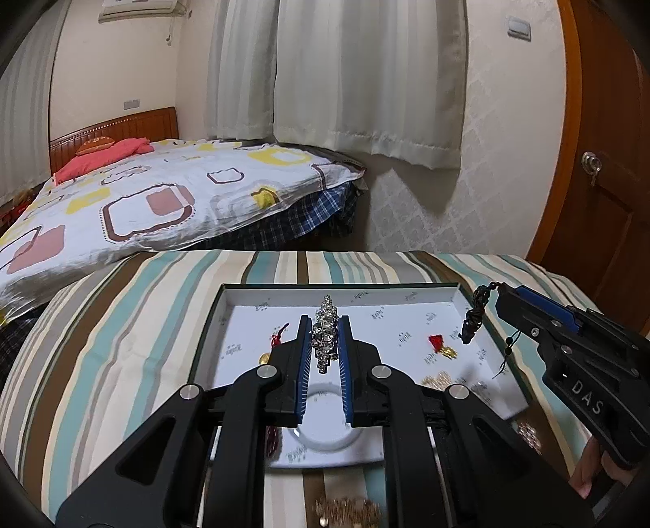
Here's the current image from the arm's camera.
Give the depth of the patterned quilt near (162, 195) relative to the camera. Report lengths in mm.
Estimated at 571 mm.
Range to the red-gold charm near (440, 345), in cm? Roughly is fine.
It's roughly 27 cm from the lens.
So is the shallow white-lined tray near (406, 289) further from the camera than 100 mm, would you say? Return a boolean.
true
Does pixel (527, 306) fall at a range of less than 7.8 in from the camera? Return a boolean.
true
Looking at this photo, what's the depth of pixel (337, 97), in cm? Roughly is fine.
It's 77 cm away.
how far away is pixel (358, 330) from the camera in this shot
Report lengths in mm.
I'd estimate 295 mm.
